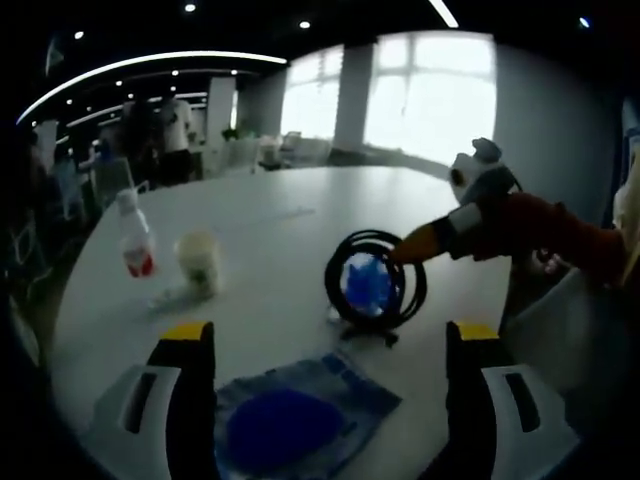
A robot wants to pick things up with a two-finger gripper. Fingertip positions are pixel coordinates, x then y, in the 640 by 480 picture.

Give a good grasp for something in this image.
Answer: [[172, 268], [225, 254]]

